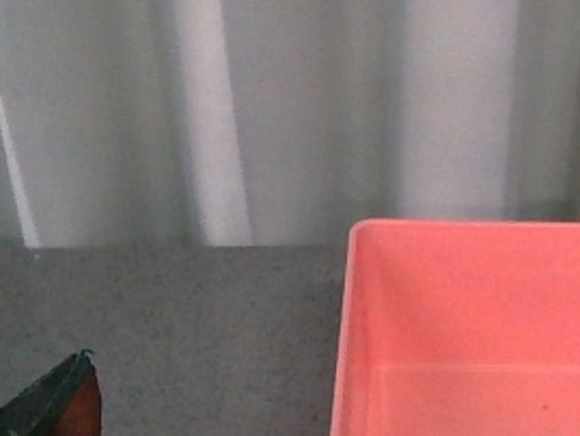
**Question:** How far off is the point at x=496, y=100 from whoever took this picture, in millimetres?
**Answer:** 596 millimetres

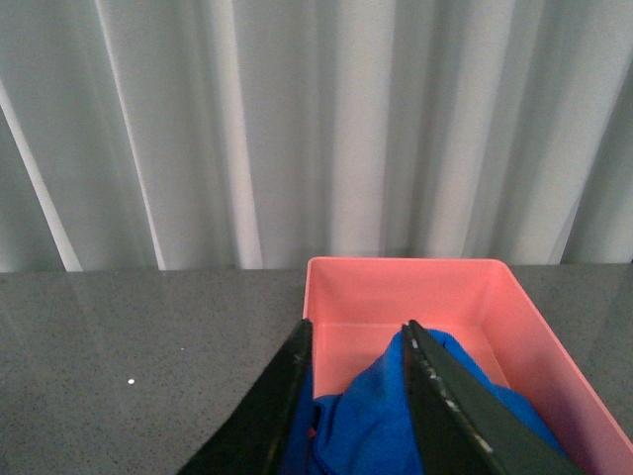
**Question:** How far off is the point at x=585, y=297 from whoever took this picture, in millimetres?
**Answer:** 591 millimetres

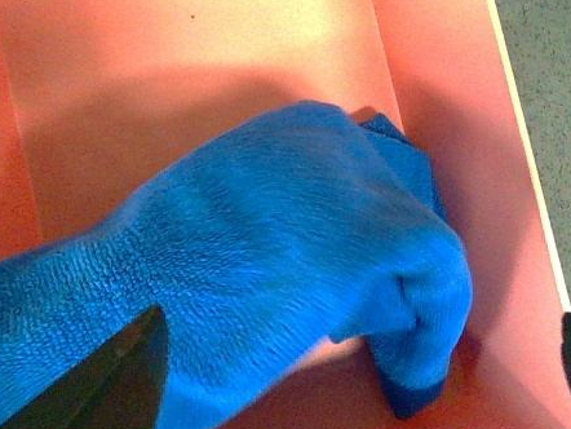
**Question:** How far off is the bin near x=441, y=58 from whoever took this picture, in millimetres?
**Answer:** 265 millimetres

